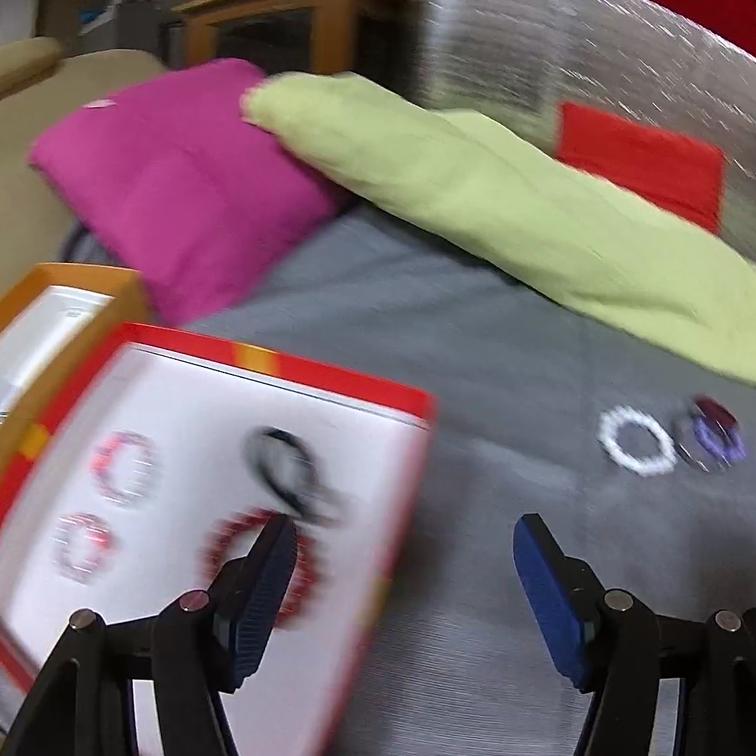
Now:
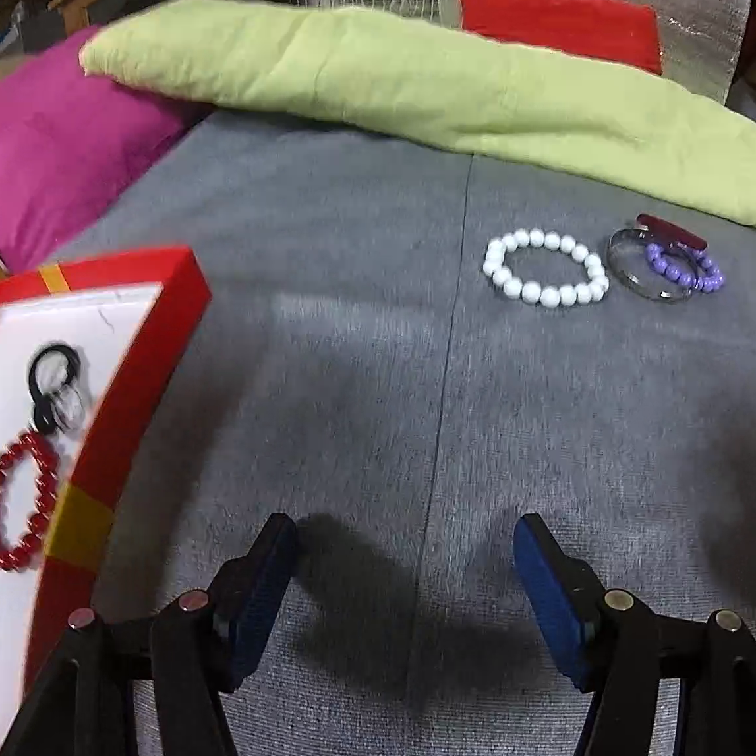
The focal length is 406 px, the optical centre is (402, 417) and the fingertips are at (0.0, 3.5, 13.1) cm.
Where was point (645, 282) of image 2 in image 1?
[695, 456]
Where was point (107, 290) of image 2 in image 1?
[331, 394]
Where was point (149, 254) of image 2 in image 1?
[395, 385]
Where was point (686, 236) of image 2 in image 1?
[725, 415]
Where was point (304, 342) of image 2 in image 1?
[496, 478]
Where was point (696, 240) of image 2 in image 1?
[731, 417]
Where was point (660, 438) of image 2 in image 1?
[693, 567]
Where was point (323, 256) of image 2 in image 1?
[496, 406]
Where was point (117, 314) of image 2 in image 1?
[339, 419]
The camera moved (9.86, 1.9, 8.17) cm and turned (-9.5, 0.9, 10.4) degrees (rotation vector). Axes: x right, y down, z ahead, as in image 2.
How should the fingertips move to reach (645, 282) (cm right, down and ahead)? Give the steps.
Match in image 1: (695, 456)
Lens distortion: too large to triangulate
Estimated depth ≈ 19.2 cm
Right of the camera ≈ 13.9 cm
Down from the camera ≈ -7.7 cm
Offset = (right, down, depth) − fingertips = (13.9, -7.7, 19.2) − (0.0, 3.5, 13.1) = (13.9, -11.2, 6.1) cm
Between the fingers? no
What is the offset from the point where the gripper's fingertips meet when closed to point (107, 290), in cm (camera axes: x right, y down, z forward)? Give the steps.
Match in image 1: (331, 394)
Lens distortion: too large to triangulate
Estimated depth ≈ 17.4 cm
Right of the camera ≈ -16.4 cm
Down from the camera ≈ -7.1 cm
Offset = (right, down, depth) − fingertips = (-16.4, -7.1, 17.4) − (0.0, 3.5, 13.1) = (-16.4, -10.6, 4.3) cm
Between the fingers? no
